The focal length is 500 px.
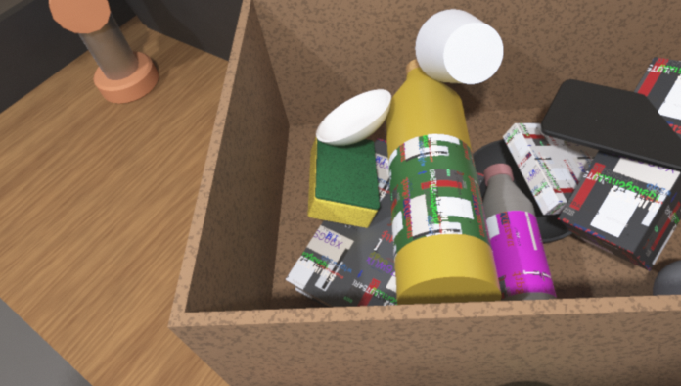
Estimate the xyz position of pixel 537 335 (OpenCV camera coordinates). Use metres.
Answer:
(0.135, 0.097, 0.344)

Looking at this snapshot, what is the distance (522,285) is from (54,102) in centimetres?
79.8

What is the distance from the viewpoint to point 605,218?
0.469 metres

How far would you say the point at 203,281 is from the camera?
38.0 centimetres

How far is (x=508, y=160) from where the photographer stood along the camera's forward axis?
63.2 cm

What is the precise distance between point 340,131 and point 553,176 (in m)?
0.237

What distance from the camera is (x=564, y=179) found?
51.5cm

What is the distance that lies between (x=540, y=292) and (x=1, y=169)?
0.778 metres

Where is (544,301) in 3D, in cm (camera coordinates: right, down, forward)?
(13.0, 6.9, 31.9)

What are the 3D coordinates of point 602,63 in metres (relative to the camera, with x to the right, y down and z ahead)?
(0.339, -0.168, 0.638)

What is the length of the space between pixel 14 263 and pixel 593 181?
0.707 meters

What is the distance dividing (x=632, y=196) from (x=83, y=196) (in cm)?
68.6

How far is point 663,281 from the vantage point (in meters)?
0.486

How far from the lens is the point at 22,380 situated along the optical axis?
1302 mm

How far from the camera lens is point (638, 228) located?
0.448 m

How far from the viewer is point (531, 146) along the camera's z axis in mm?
529

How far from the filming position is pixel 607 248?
1.641 feet
